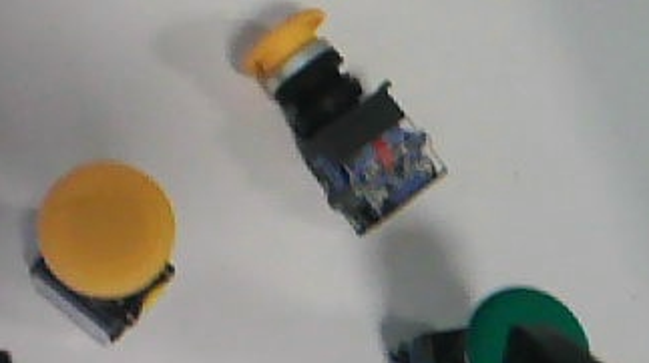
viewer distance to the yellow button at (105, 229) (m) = 0.279
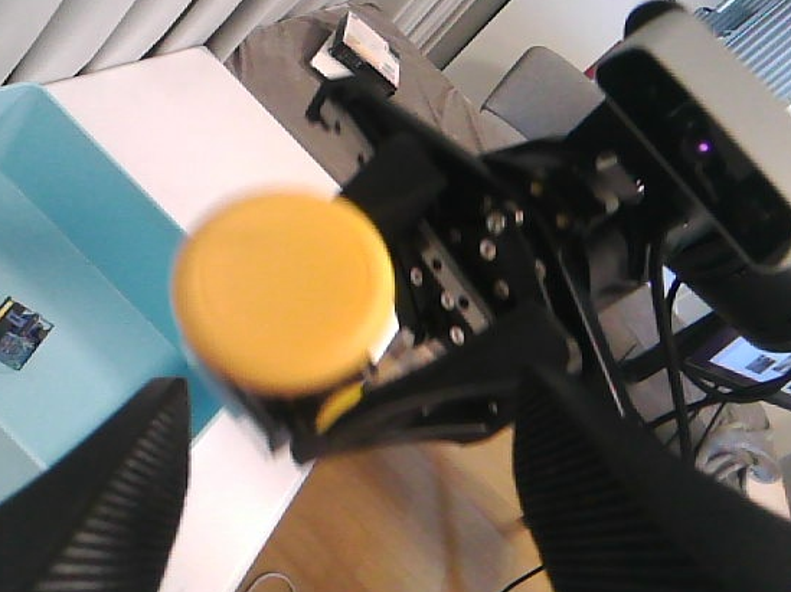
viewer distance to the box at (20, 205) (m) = 0.645
